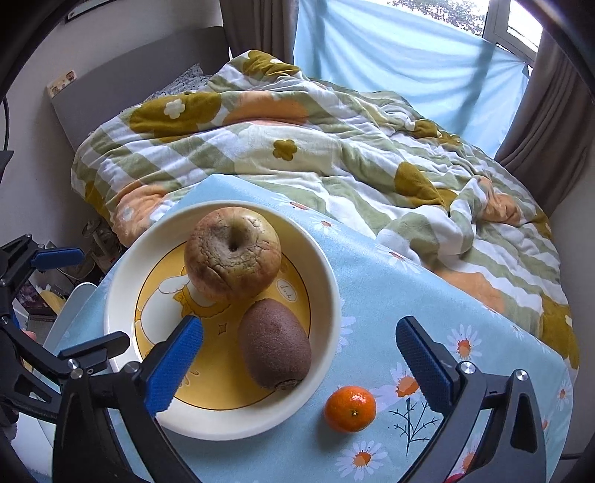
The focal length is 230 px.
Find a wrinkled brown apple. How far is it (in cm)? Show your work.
Location: (232, 254)
Edges: (184, 264), (280, 244)
Span in the image = sqrt((280 - 184)^2 + (264 - 244)^2) = 98 px
Physical span: about 6.8 cm
Depth = focal length * physical span / span in the image = 230 * 6.8 / 98 = 16.0 cm
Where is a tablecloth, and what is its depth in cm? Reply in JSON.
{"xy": [390, 293], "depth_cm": 20.1}
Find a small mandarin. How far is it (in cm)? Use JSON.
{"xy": [349, 408], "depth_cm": 12.4}
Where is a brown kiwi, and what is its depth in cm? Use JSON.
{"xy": [275, 349], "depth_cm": 13.3}
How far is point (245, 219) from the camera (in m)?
0.156
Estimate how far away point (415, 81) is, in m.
0.845
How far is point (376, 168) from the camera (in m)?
0.533
